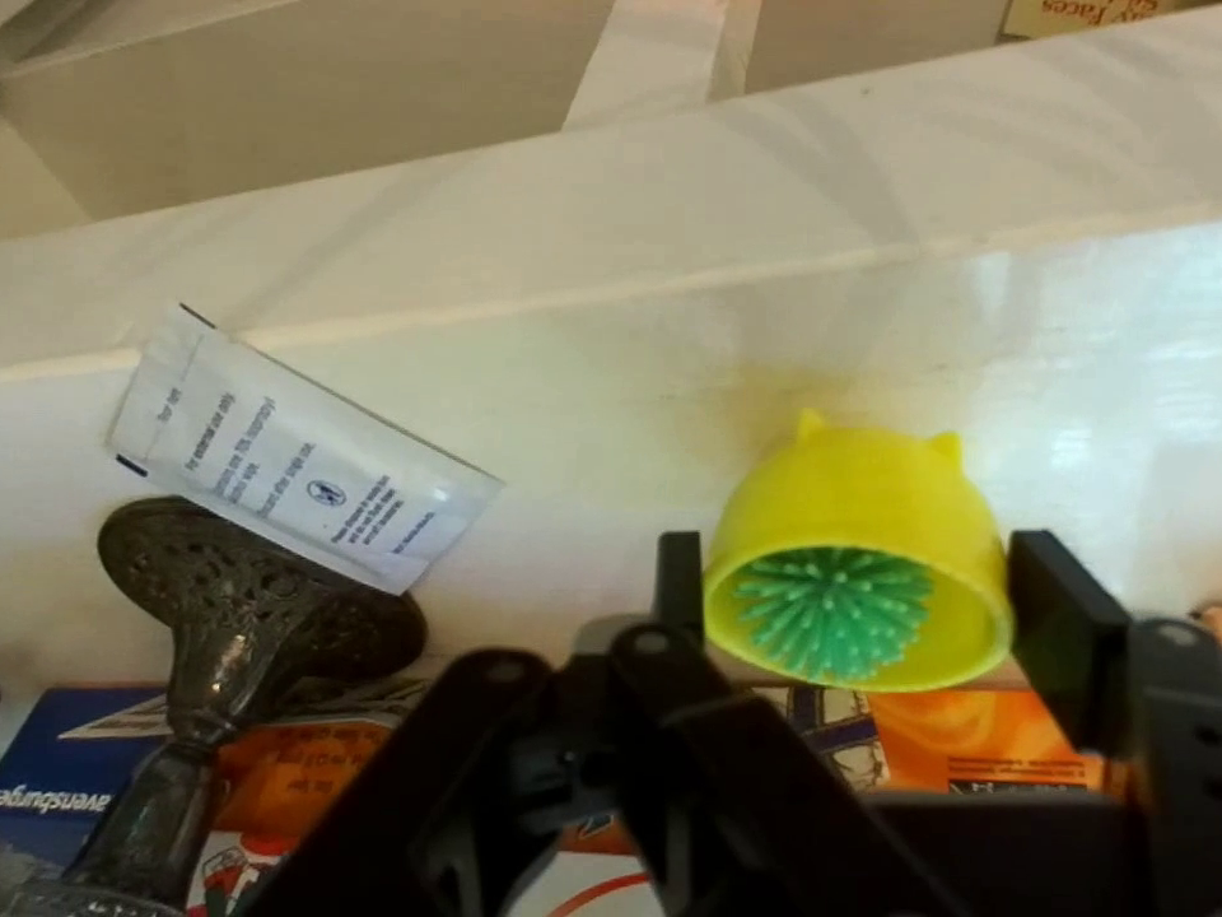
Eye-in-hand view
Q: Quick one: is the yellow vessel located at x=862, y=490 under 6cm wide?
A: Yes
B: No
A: A: Yes
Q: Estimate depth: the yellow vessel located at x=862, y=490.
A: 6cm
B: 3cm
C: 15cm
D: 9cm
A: C: 15cm
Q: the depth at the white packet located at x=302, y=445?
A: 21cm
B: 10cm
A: A: 21cm
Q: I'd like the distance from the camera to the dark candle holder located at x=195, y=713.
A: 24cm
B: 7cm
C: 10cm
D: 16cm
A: A: 24cm
